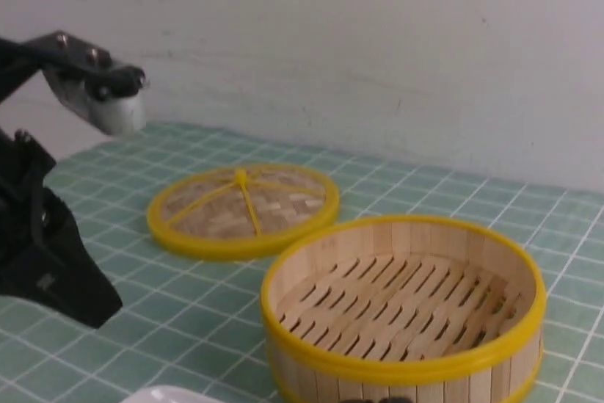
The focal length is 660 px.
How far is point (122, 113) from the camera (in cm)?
33.5
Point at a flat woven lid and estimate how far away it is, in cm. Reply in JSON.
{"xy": [241, 206], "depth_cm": 76.1}
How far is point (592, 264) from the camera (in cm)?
66.4
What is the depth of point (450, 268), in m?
0.616
